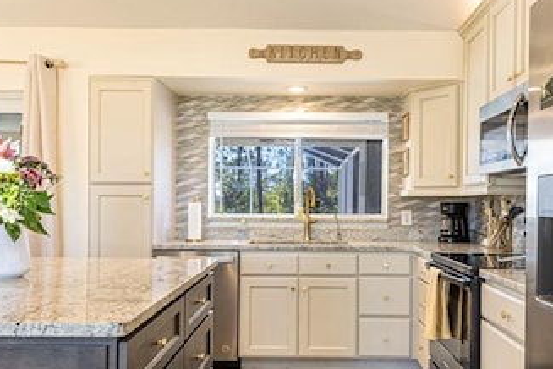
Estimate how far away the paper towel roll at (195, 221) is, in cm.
413.7
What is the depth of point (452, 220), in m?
3.947
